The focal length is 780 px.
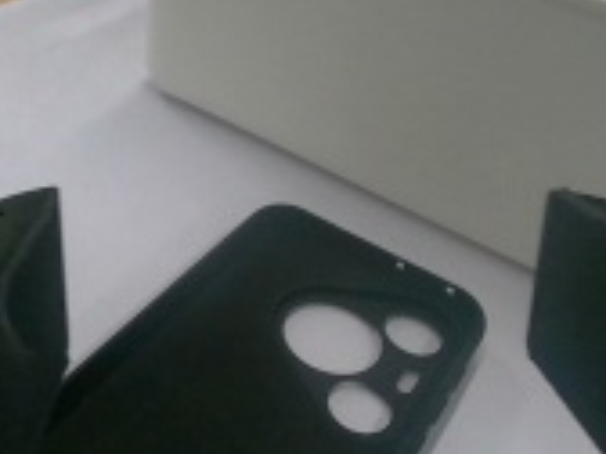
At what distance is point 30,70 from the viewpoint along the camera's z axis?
0.304 meters

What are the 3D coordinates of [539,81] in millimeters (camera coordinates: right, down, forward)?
(67, -42, 234)

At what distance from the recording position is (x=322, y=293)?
238 mm

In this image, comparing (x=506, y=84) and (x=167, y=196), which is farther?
(x=167, y=196)

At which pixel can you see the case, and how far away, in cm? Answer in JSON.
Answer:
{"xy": [268, 434], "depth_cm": 19.5}

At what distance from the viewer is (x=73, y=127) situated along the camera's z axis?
0.280m

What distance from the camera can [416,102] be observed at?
255mm

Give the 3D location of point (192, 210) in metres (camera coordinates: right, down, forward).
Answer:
(-0.037, -0.005, 0.257)

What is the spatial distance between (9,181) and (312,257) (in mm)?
102

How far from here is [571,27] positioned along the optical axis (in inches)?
8.74

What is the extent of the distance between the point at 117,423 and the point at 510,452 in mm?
103

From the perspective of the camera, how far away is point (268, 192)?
0.275m

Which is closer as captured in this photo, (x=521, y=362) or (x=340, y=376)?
(x=340, y=376)

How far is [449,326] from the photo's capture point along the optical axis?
0.236m

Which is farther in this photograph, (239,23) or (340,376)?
(239,23)

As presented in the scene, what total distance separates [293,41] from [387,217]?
6.9cm

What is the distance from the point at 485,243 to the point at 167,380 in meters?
0.123

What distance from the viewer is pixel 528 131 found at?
9.57 inches
